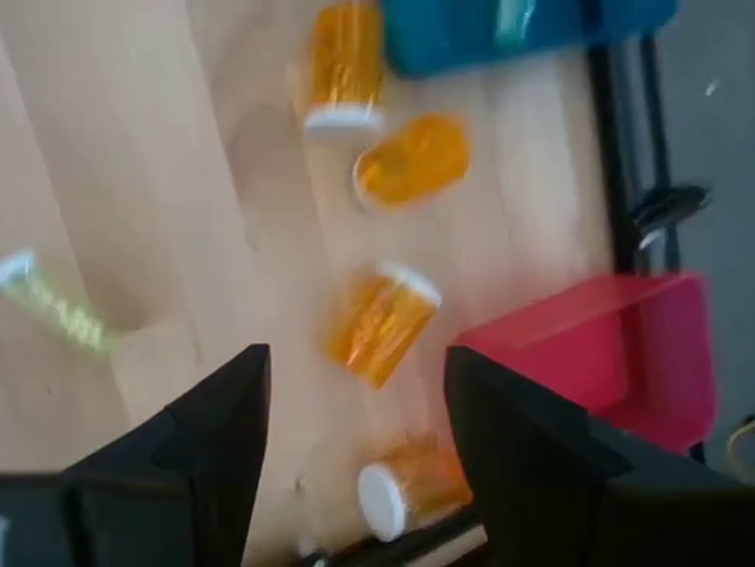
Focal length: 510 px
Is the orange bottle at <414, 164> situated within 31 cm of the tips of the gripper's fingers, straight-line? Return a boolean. true
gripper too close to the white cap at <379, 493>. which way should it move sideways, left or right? left
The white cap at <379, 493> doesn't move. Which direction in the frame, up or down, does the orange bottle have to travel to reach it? down
